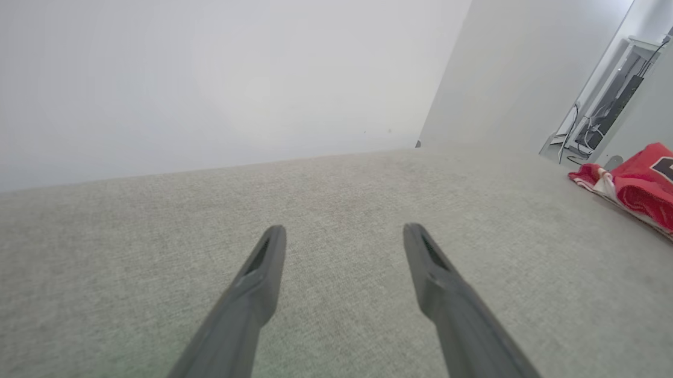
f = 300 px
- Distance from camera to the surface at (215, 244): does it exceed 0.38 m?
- Nope.
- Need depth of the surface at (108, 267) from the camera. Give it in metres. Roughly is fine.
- About 0.16 m.
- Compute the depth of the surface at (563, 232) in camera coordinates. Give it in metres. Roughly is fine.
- About 0.27 m.
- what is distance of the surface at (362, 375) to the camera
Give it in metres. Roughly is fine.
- About 0.13 m.
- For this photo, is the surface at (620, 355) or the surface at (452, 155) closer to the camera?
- The surface at (620, 355).
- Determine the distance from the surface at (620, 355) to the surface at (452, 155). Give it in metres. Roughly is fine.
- About 0.27 m.
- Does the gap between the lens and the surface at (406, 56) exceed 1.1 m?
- Nope.
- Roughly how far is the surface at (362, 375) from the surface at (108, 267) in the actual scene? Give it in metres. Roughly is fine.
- About 0.14 m.
